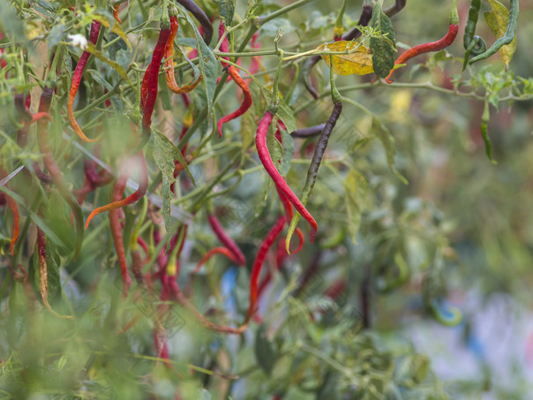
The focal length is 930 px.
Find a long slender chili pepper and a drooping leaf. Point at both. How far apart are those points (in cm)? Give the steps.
Long slender chili pepper: pixel (55, 167), depth ≈ 80.1 cm
Drooping leaf: pixel (167, 170), depth ≈ 78.6 cm
Difference in the image plane ≈ 9.7 cm
Depth difference = 80.1 - 78.6 = 1.5 cm
Total distance = √(difference in the image plane² + depth difference²) = √(9.7² + 1.5²) = 9.8 cm
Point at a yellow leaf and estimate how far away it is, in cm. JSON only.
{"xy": [349, 59], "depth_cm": 80.9}
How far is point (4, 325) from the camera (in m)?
0.928
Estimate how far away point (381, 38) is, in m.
0.784
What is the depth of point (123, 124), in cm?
84.8
